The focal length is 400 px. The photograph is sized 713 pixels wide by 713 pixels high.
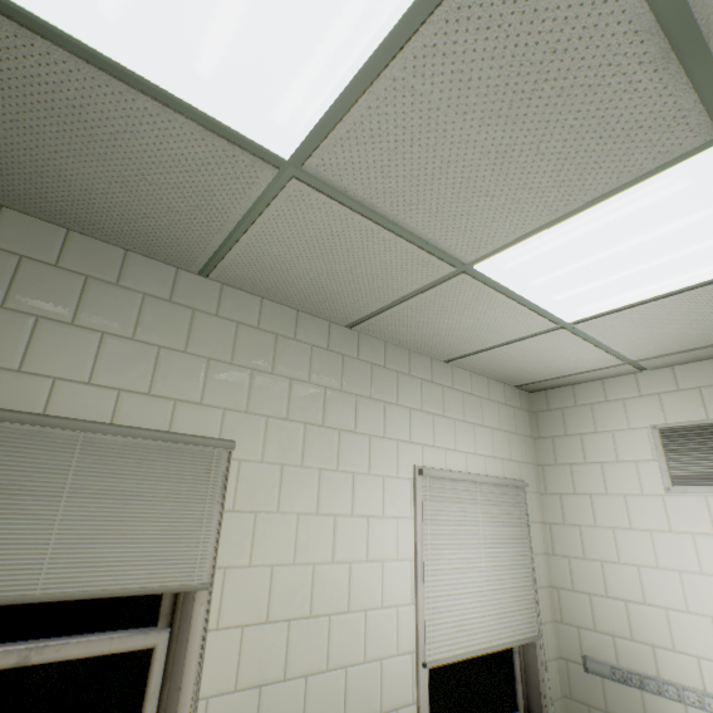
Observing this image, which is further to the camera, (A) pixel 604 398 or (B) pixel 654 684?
(A) pixel 604 398

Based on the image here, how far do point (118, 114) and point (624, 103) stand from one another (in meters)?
1.54

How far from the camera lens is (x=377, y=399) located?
279cm

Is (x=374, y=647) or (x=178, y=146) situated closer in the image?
(x=178, y=146)

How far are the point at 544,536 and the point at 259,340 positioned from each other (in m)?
3.07

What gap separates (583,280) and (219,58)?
1.89 meters

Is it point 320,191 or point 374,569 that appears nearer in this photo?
point 320,191

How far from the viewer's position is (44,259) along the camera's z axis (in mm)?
1737

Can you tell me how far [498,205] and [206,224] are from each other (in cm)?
123

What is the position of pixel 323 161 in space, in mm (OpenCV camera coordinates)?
(-121, -691, 1407)

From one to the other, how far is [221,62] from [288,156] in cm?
35

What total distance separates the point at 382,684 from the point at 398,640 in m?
0.23

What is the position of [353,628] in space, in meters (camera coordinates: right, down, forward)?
(-0.02, 1.51, 2.25)

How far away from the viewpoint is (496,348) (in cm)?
300

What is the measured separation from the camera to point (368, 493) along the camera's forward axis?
2.54 metres

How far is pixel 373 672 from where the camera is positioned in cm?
226

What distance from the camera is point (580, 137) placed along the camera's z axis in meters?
1.30

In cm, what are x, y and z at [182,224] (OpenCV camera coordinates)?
(-78, -59, 175)

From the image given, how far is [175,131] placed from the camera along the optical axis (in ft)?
4.26

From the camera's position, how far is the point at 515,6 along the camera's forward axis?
0.97 metres

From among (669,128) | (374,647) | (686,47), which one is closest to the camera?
(686,47)

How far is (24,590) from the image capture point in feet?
4.65

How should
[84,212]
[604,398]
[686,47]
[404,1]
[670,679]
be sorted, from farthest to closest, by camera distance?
[604,398], [670,679], [84,212], [686,47], [404,1]
